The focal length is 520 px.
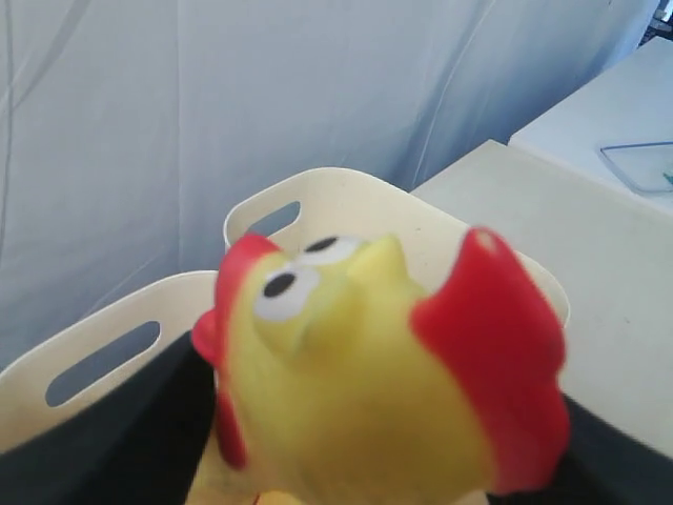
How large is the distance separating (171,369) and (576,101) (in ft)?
4.079

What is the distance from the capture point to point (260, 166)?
2.031ft

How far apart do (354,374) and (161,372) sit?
0.043 meters

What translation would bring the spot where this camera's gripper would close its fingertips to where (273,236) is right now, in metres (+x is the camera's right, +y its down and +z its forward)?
(-0.057, -0.025, 0.348)

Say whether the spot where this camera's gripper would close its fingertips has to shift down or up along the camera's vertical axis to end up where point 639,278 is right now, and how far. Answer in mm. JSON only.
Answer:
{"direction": "down", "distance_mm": 33}

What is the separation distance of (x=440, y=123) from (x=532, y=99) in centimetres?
49.1

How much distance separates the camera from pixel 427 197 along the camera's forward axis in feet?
2.463

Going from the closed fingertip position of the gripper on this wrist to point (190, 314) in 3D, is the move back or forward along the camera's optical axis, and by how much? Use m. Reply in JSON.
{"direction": "forward", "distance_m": 0.222}

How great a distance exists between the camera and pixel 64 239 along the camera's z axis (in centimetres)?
45.5

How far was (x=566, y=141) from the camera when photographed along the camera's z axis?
96.9cm

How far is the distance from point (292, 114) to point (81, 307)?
1.015 feet

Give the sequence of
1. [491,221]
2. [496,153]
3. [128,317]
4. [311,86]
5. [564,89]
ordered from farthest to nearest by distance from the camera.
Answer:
1. [564,89]
2. [496,153]
3. [491,221]
4. [311,86]
5. [128,317]

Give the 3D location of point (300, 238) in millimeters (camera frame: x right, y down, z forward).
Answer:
(-34, 9, 500)

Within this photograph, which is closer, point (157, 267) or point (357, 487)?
point (357, 487)

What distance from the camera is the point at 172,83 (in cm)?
46.0

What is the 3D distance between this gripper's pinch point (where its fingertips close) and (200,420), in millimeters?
33

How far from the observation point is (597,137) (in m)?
1.009

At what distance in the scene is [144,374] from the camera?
0.311ft

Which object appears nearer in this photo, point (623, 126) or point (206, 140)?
point (206, 140)

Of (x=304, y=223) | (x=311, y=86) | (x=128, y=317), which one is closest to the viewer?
(x=128, y=317)

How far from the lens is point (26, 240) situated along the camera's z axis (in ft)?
1.404

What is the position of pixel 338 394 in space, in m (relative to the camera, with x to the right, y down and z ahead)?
(0.000, 0.022, 0.069)

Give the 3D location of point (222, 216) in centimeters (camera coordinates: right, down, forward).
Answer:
(-13.3, -1.5, 61.0)

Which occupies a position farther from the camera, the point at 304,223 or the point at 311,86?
the point at 311,86

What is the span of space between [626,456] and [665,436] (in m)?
0.517

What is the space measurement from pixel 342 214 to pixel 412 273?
88mm

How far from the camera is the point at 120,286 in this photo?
538 millimetres
